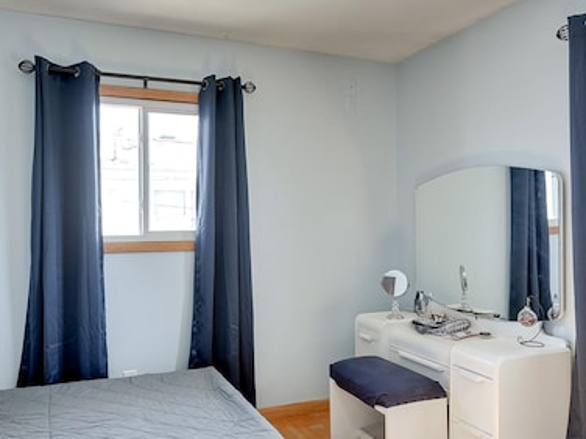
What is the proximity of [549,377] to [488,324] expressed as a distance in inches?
22.4

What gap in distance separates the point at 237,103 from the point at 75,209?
1150 mm

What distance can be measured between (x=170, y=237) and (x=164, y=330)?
0.57 meters

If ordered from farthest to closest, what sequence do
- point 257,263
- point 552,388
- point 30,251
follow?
point 257,263 → point 30,251 → point 552,388

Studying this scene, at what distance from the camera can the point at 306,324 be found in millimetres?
3466

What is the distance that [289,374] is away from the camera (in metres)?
3.40

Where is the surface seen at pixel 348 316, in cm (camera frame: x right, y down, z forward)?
(39, 69, 360)

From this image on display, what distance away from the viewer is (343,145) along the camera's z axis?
3635mm

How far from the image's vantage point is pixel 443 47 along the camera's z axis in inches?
132

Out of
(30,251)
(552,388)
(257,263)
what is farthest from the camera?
(257,263)

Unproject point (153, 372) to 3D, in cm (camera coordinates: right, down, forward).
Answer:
(-84, 93, 303)

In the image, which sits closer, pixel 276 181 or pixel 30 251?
pixel 30 251

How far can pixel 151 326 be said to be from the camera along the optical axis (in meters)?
3.06

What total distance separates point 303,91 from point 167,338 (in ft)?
6.05

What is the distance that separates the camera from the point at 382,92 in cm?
378

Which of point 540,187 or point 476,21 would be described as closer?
point 540,187

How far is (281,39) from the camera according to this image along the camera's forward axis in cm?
330

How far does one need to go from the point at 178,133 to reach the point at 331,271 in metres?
1.37

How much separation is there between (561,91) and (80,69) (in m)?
2.47

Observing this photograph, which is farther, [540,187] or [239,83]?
[239,83]

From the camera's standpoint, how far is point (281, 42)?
335 centimetres

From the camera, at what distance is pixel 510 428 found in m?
2.23

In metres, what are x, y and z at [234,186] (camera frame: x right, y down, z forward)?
(-0.36, -0.20, 3.13)
